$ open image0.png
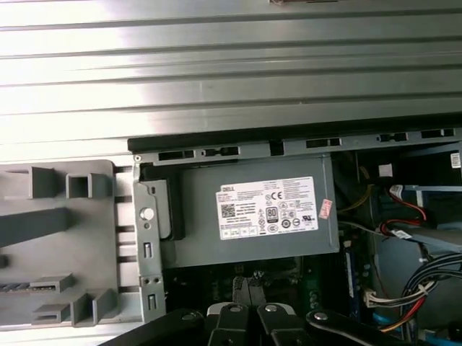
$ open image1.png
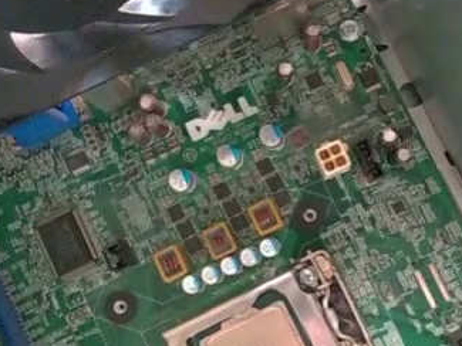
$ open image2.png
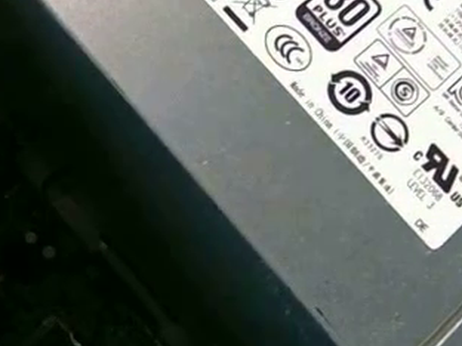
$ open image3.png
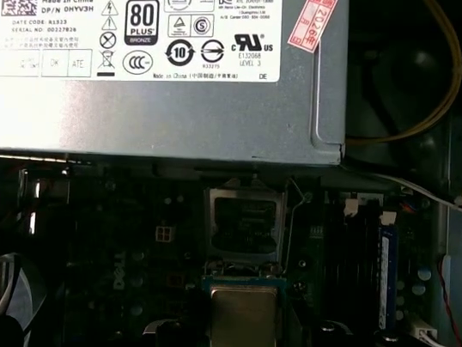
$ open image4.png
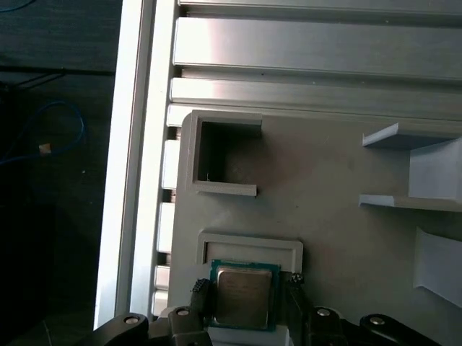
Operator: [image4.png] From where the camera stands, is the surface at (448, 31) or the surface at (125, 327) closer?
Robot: the surface at (125, 327)
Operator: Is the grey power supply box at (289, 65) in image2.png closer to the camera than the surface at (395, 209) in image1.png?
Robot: yes
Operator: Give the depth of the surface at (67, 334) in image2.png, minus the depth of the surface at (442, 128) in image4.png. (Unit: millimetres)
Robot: 77 mm
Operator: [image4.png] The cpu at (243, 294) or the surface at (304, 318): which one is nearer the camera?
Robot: the surface at (304, 318)
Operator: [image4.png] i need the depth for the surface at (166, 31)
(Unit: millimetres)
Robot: 183 mm
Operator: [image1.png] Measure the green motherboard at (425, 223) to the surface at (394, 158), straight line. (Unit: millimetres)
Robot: 27 mm
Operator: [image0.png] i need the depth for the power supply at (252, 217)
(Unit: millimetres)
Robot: 225 mm
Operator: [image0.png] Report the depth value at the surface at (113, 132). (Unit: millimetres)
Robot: 382 mm
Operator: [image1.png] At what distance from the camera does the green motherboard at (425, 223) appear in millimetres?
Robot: 198 mm
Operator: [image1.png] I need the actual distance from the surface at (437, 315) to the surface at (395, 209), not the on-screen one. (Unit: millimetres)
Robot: 41 mm
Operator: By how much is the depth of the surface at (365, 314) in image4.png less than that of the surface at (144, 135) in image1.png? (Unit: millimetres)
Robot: 45 mm
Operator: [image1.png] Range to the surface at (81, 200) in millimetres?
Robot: 214 mm
